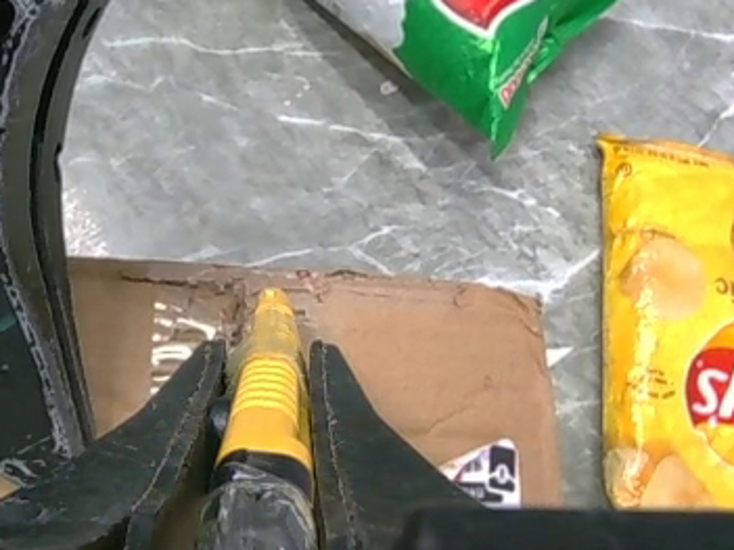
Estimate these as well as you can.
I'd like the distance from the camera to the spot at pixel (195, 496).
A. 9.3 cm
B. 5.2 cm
A
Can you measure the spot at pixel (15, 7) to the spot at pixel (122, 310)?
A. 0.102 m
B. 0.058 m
A
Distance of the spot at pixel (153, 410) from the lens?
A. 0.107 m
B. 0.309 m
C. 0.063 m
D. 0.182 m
A
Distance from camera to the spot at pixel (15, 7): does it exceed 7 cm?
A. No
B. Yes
B
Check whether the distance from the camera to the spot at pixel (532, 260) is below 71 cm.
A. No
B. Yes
B
